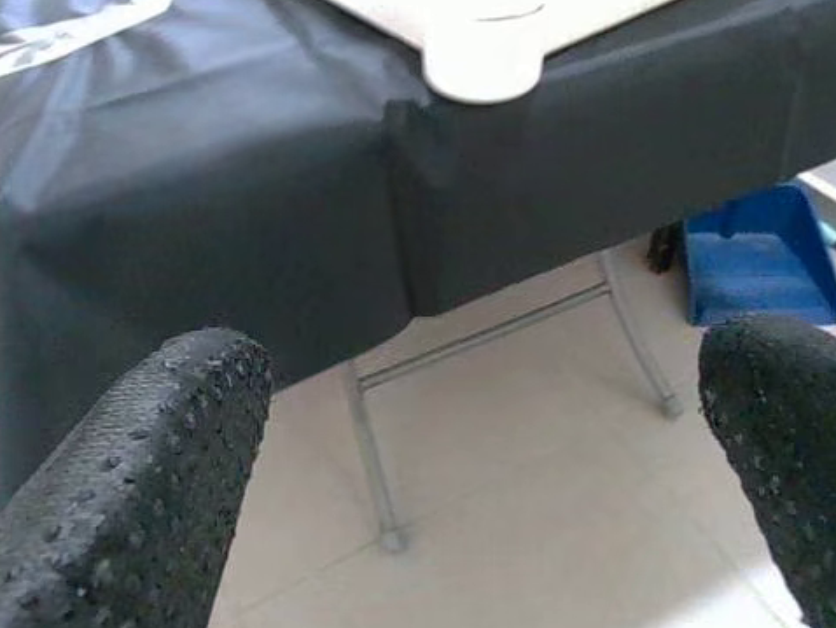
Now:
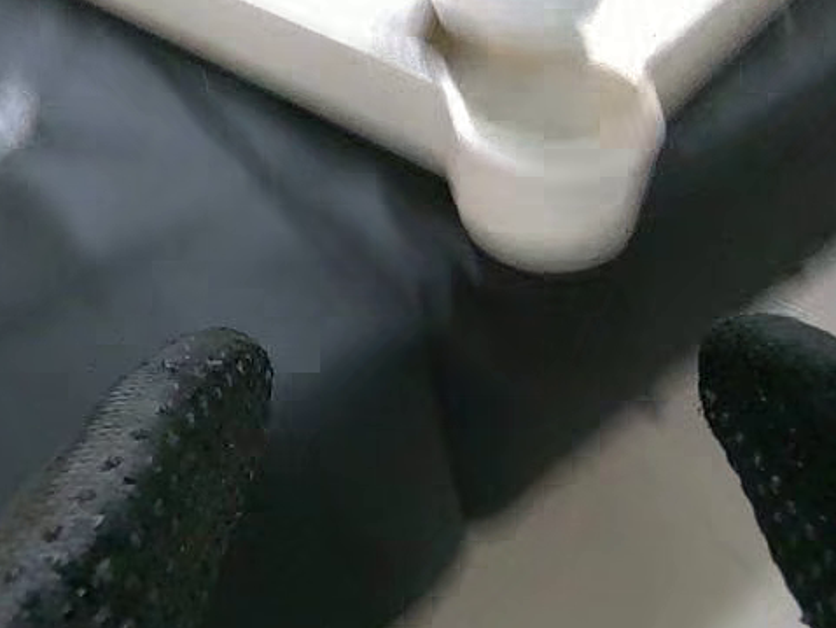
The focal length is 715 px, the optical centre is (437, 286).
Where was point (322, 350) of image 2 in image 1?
[319, 130]
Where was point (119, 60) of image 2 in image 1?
out of view
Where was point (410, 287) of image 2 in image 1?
[381, 104]
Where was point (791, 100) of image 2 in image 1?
[677, 38]
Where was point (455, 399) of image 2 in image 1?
[405, 193]
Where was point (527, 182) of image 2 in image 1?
[465, 48]
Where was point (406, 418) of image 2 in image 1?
[369, 194]
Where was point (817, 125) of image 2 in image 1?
[704, 64]
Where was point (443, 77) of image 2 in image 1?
out of view
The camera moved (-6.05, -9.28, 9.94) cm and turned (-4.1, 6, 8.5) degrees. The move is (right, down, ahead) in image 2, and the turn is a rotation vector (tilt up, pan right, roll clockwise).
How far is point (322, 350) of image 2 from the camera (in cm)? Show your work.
Same point in image 1: (319, 130)
Lens distortion: small
Without the rotation = (319, 130) rotated by (4.1, -6, -8.5) degrees = (211, 97)
Shift in y = 97 - 350 = -253 px
Pixels from centre = 97 - 286 = -189 px
Depth = (focal length * move down - pixels from centre * move ahead) / shift = (715 * (-9.28) - (-189) * 9.94) / (-253) = (-6635.2 - (-1878.66)) / (-253) = -4756.54 / (-253) = 18.8 cm
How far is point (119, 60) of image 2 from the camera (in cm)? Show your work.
Same point in image 1: out of view, so can't triangulate
Estimated depth ≈ 27.7 cm
